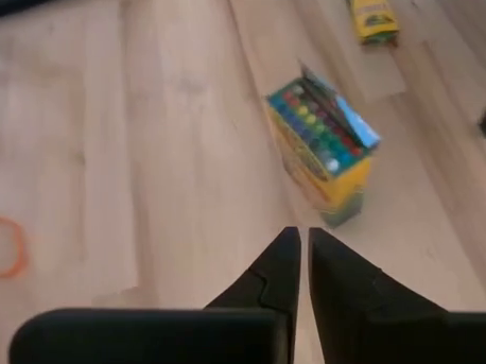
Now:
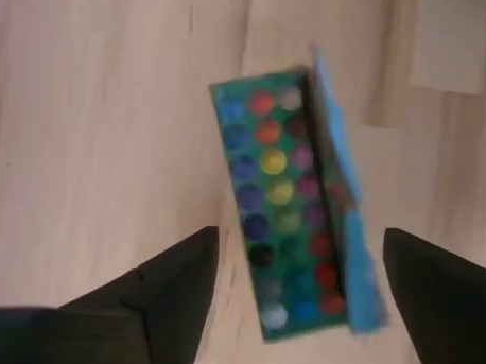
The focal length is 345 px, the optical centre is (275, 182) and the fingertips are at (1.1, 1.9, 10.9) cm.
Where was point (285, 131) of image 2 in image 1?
[301, 99]
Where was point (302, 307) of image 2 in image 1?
[343, 156]
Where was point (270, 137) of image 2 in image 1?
[296, 102]
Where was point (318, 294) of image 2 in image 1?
[347, 148]
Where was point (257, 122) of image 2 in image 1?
[289, 98]
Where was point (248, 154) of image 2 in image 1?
[290, 111]
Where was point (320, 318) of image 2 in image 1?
[354, 158]
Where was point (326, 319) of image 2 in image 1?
[356, 158]
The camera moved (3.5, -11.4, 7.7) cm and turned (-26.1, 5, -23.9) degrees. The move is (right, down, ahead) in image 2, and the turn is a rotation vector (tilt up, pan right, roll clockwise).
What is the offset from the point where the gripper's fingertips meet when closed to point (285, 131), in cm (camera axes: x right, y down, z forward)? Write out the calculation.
In image 1: (301, 99)
Lens distortion: small
Without the rotation = (301, 99) rotated by (26.1, -5, 23.9) degrees = (351, -79)
Shift in y = -79 - 131 = -210 px
Pixels from centre = -79 - 182 = -261 px
Depth = (focal length * move down - pixels from centre * move ahead) / shift = (345 * (-11.4) - (-261) * 7.7) / (-210) = (-3933 - (-2009.7)) / (-210) = -1923.3 / (-210) = 9.2 cm
Right of the camera = (x - centre x) * depth / focal length = (285 - 275) * 9.2 / 345 = 0.3 cm
Down from the camera = (y - centre y) * depth / focal length = (131 - 182) * 9.2 / 345 = -1.4 cm
Offset = (right, down, depth) - fingertips = (0.3, -1.4, 9.2) - (1.1, 1.9, 10.9) = (-0.8, -3.3, -1.7) cm
Would the fingertips close on that exact spot? no
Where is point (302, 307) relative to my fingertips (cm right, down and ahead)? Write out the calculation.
In image 1: (343, 156)
Lens distortion: small
Without the rotation = (343, 156) rotated by (26.1, -5, 23.9) degrees = (360, 16)
Shift in y = 16 - 307 = -291 px
Pixels from centre = 16 - 182 = -166 px
Depth = (focal length * move down - pixels from centre * move ahead) / shift = (345 * (-11.4) - (-166) * 7.7) / (-291) = (-3933 - (-1278.2)) / (-291) = -2654.8 / (-291) = 9.1 cm
Right of the camera = (x - centre x) * depth / focal length = (302 - 275) * 9.1 / 345 = 0.7 cm
Down from the camera = (y - centre y) * depth / focal length = (307 - 182) * 9.1 / 345 = 3.3 cm
Offset = (right, down, depth) - fingertips = (0.7, 3.3, 9.1) - (1.1, 1.9, 10.9) = (-0.4, 1.4, -1.8) cm
Would the fingertips close on that exact spot? yes
